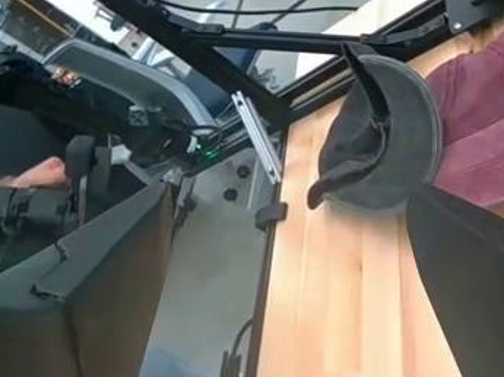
Input: When packing items in order from the camera's right side to its left side, would the gripper be packed before the hat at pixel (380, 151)?
Output: No
Input: A box must be placed so both the maroon cap at pixel (501, 164) and the hat are to its right in the image. Which one should it sit just beside, the maroon cap at pixel (501, 164) or the hat?
Output: The hat
Input: If this image were spun half a turn, would the gripper appear left of the maroon cap at pixel (501, 164)?
Output: No
